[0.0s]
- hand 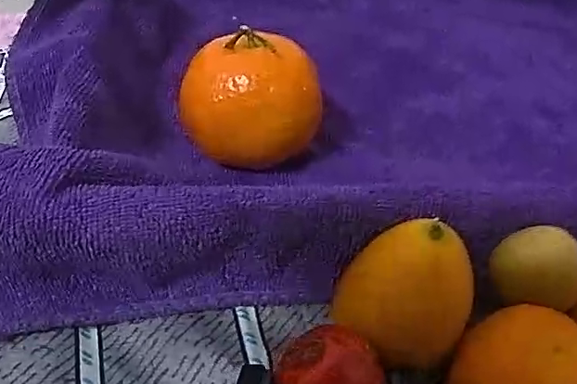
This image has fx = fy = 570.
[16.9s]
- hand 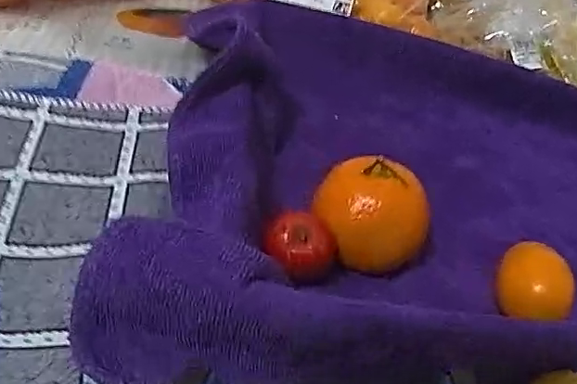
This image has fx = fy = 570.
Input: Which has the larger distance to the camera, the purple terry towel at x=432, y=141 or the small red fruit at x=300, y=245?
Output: purple terry towel
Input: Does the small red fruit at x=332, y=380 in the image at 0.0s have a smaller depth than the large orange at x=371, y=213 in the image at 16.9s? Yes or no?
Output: Yes.
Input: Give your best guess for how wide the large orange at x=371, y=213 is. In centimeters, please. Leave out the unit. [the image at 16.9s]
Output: 4
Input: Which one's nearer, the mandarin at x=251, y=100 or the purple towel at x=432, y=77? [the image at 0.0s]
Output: mandarin
